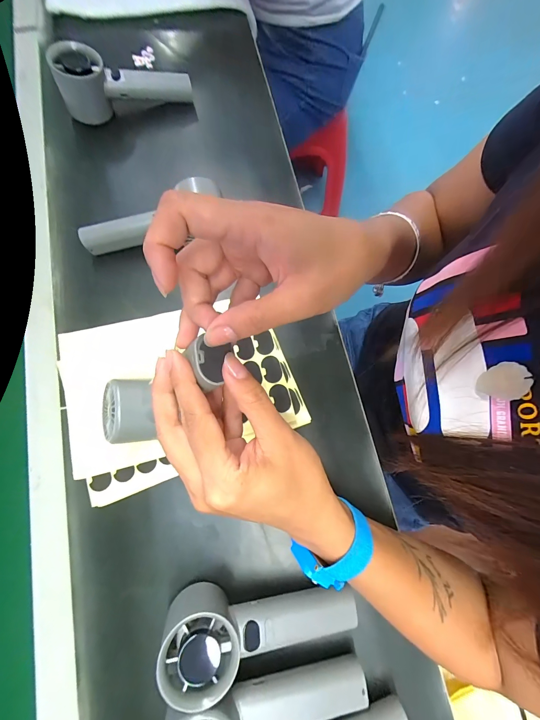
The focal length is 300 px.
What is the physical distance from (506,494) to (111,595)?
12.59 inches

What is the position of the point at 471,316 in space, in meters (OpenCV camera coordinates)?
(0.137, -0.029, 0.202)

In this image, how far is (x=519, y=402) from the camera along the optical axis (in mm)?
182

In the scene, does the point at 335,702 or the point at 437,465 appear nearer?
the point at 437,465

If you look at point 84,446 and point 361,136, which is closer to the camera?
point 84,446

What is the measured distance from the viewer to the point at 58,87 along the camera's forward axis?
359 mm

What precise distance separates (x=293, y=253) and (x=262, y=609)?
27.5 centimetres

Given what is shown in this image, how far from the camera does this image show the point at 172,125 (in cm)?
41.5

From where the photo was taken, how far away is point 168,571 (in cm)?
28.0

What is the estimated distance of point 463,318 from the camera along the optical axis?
206 mm

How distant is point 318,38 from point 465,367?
0.685 meters

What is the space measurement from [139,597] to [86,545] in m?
0.067

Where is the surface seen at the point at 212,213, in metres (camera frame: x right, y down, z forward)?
(-0.026, -0.067, 0.136)

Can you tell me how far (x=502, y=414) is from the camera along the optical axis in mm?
190

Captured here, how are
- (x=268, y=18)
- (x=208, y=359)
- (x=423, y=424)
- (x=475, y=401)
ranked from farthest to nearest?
(x=268, y=18) > (x=423, y=424) > (x=475, y=401) > (x=208, y=359)

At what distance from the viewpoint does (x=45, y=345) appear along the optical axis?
1.024 feet

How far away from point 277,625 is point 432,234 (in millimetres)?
360

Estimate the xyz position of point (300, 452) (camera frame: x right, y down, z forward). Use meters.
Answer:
(0.018, 0.055, 0.175)

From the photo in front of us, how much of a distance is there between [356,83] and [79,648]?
1052mm

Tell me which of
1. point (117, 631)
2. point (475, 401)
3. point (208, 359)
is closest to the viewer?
point (208, 359)

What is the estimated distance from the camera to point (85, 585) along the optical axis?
0.862 ft

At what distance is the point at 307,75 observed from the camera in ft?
1.949

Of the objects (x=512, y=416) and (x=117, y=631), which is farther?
(x=117, y=631)
